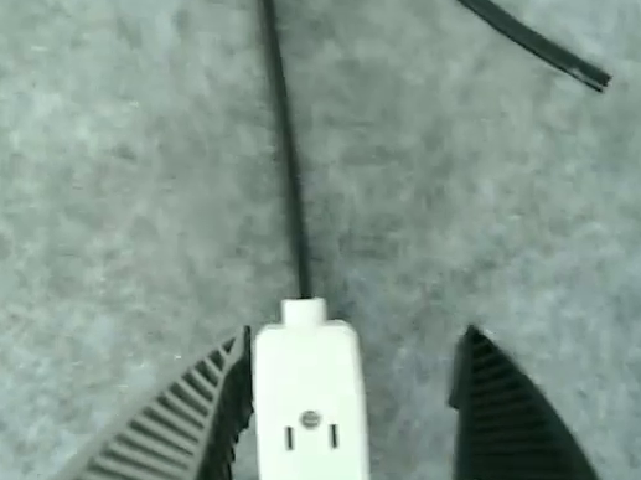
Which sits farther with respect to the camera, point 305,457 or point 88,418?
point 88,418

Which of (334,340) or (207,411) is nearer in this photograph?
(207,411)

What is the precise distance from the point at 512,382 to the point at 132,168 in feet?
0.337

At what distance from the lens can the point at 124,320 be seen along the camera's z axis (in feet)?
0.488

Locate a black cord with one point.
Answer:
(284, 144)

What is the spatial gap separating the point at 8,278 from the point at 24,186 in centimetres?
2.5

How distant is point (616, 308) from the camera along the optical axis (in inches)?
6.18

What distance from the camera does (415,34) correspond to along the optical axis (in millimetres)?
140

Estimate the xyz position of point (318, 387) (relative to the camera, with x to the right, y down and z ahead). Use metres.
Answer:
(-0.001, 0.032, 0.121)

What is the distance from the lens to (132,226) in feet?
0.479

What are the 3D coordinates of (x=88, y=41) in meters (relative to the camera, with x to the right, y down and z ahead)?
(-0.058, -0.049, 0.140)

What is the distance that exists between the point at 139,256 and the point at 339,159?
0.058 meters

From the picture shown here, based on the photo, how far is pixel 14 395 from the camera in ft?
0.494

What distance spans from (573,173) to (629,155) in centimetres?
1.5

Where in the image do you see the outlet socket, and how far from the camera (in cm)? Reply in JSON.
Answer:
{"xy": [311, 429], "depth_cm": 12.1}

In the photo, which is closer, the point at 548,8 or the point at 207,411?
the point at 207,411

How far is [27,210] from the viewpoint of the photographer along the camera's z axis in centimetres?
14.5

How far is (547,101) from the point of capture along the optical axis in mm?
145

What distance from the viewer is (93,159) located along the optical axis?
0.144 metres
